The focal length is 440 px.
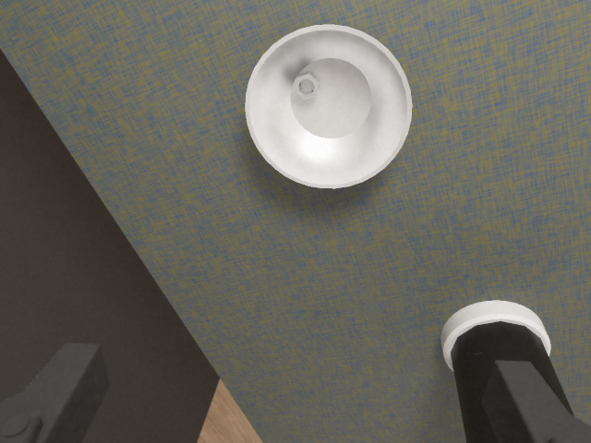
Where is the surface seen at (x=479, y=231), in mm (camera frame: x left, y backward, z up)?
(-148, -357, -8)

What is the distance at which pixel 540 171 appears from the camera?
12.77 inches

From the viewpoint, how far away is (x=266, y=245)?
0.40m

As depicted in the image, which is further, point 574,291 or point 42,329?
point 42,329

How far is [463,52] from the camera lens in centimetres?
29.1

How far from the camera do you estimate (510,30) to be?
0.28m

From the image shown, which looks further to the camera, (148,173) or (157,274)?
(157,274)

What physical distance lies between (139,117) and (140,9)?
0.08 meters

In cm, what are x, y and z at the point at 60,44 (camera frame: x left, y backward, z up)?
(17.4, -32.9, 13.1)

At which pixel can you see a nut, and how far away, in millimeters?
(303, 92), 311 millimeters

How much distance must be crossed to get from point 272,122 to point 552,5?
189 millimetres

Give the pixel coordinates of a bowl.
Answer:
(341,111)

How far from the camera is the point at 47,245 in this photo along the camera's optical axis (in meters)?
0.67

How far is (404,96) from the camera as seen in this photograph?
0.28 meters

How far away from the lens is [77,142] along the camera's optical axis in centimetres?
37.1

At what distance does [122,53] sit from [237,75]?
87 mm

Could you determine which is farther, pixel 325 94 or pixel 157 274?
pixel 157 274

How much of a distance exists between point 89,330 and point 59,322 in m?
0.06

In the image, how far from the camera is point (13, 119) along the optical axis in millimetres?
673
